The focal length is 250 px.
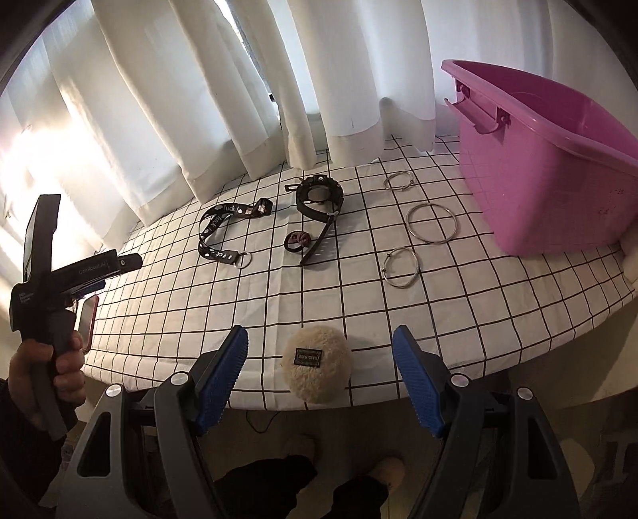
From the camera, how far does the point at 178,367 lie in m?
0.28

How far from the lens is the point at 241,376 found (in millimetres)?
252

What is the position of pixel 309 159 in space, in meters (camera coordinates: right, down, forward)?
(-0.019, -0.203, 0.413)

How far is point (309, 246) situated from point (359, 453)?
84.4 centimetres

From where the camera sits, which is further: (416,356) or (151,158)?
(151,158)

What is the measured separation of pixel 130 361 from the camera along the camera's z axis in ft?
0.99

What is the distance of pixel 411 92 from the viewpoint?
307 mm

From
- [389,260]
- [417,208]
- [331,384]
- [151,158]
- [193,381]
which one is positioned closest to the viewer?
[193,381]

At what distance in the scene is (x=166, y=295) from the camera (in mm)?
359

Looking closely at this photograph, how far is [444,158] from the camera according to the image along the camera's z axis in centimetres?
36.3

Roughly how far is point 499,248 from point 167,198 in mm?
645

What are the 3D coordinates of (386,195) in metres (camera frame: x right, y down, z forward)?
(0.100, -0.115, 0.345)

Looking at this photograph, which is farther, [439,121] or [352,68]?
[439,121]

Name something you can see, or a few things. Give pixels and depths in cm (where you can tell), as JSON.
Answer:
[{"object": "pink bin", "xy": [558, 168]}, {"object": "counter", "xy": [278, 303], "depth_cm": 29.2}]

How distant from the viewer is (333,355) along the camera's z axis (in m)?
0.20

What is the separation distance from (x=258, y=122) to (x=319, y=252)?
0.28m

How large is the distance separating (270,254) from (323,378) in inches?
7.77

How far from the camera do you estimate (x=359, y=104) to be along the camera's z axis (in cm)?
30.6
